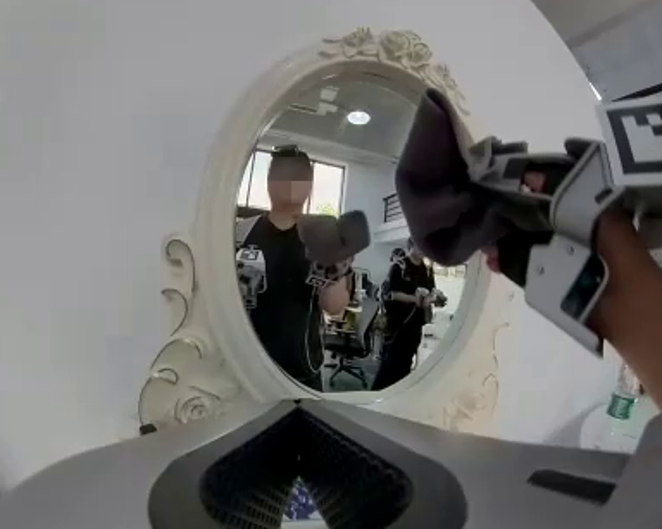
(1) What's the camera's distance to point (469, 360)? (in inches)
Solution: 17.6 inches.
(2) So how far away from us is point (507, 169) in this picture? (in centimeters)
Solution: 17.8 centimeters.
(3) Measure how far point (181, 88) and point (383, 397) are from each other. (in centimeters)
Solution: 56.5 centimeters.
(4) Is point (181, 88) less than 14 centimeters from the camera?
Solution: No.
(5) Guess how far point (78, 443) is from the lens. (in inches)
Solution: 9.0 inches.
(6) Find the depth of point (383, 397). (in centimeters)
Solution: 40.9 centimeters.
